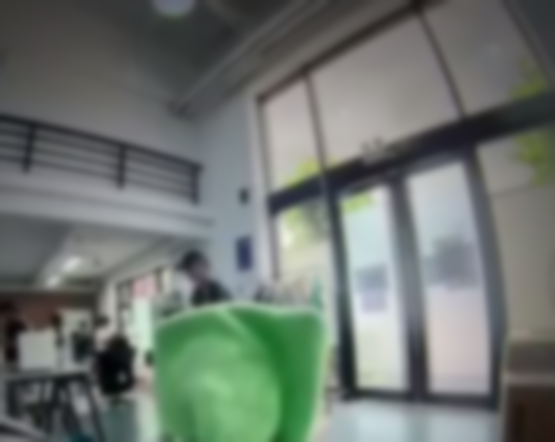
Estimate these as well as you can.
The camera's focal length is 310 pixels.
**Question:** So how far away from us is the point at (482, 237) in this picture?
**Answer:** 2.63 m.

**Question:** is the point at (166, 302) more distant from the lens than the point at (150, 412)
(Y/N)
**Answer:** Y.

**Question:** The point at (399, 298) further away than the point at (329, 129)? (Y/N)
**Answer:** N.

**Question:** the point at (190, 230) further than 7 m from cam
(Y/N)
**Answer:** N.

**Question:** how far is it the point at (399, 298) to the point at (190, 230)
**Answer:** 3.02 m.

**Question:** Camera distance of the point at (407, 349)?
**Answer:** 2.81 m.

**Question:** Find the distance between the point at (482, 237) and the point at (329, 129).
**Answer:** 2.22 m.

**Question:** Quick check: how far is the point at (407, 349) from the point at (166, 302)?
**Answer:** 3.51 m.

